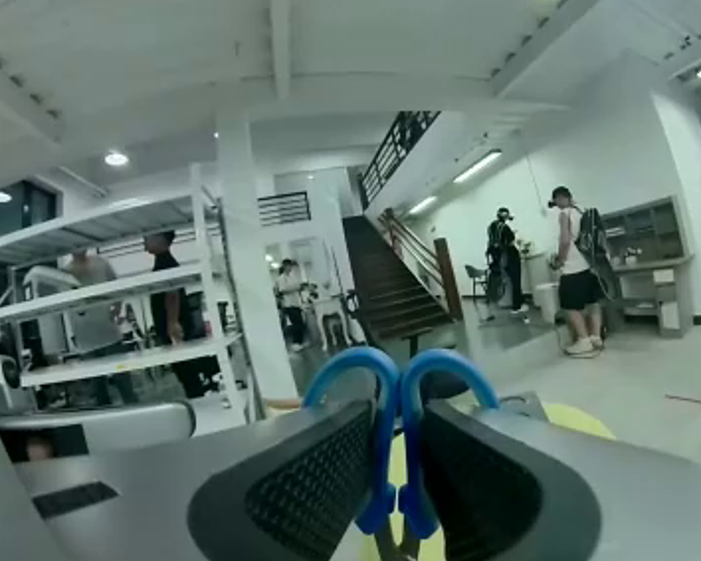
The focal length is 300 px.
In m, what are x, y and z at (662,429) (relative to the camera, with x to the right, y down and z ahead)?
(1.544, 0.833, 0.954)

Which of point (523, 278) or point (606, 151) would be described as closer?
point (606, 151)

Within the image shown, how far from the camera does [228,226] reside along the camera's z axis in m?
1.896

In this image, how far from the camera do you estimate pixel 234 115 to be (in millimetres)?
1901

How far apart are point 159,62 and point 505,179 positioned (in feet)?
13.824

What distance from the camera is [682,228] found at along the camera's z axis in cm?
162.6

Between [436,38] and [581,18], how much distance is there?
3.392ft

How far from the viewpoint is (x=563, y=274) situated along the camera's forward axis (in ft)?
7.461

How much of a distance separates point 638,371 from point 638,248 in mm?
1394

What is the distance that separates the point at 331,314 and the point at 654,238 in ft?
12.769

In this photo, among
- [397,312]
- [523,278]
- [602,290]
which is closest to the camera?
[602,290]

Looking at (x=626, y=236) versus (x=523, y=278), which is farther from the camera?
(x=523, y=278)

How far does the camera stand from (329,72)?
6.476 ft

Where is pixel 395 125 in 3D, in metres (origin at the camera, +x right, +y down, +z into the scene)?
(0.719, -2.718, 4.782)

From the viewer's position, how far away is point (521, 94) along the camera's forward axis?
2.341 m

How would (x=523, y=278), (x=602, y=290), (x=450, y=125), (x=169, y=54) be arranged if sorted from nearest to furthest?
(x=169, y=54) → (x=602, y=290) → (x=450, y=125) → (x=523, y=278)

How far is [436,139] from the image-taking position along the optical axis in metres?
3.409

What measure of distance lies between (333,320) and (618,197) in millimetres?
3773

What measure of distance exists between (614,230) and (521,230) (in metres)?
1.447

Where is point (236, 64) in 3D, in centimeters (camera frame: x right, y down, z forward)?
(-83.3, -143.3, 172.3)

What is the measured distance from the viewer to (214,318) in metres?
1.440

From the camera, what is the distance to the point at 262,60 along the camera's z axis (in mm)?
1733

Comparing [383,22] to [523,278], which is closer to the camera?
[383,22]
